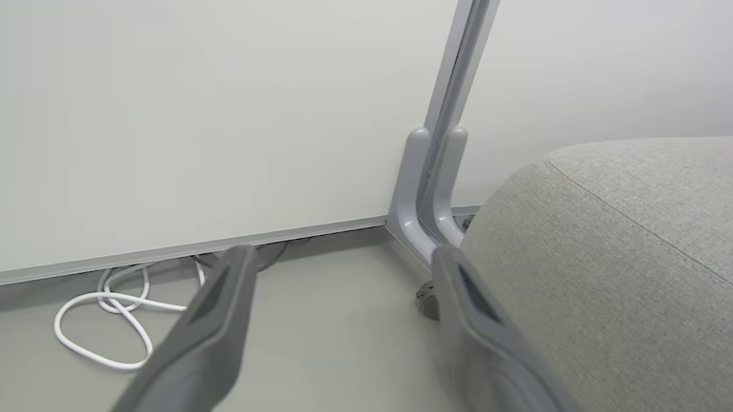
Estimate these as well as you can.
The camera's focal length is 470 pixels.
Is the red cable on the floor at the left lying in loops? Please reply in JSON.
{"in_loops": true, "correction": "The looped cable on the floor at the left is white, not red."}
how far is it the grey post located at column 431, row 185 to the surface at column 7, row 249
about 23.9 inches
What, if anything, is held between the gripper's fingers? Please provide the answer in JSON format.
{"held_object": null}
What distance separates the surface at column 710, row 389 from the seat located at column 703, row 318?
about 1.9 inches
How far does the white partition wall located at column 84, row 69 lie from the point of view of this shot?
about 18.7 inches
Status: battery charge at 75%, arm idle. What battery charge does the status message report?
75%
Compute the depth of the seat located at column 703, row 318 in camera coordinates.
about 12.4 inches
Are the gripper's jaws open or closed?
The gripper's jaws are open.
